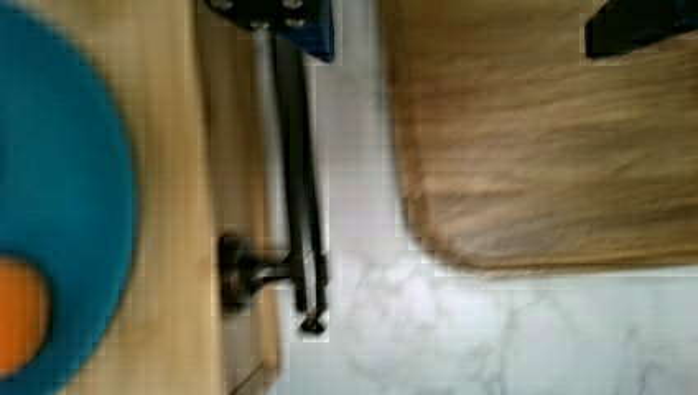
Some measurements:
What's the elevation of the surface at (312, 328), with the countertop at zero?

Its height is 90 mm.

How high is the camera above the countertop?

The camera is at 386 mm.

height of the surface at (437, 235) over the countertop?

Its height is 15 mm.

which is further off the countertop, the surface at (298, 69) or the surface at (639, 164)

The surface at (298, 69) is higher.

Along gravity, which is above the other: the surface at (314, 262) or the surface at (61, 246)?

The surface at (61, 246) is higher.

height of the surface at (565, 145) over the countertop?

Its height is 15 mm.

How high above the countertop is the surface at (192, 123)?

Its height is 130 mm.

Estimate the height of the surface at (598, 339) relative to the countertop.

Its height is 0 mm.

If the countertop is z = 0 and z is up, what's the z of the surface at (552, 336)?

It's 0 mm up.

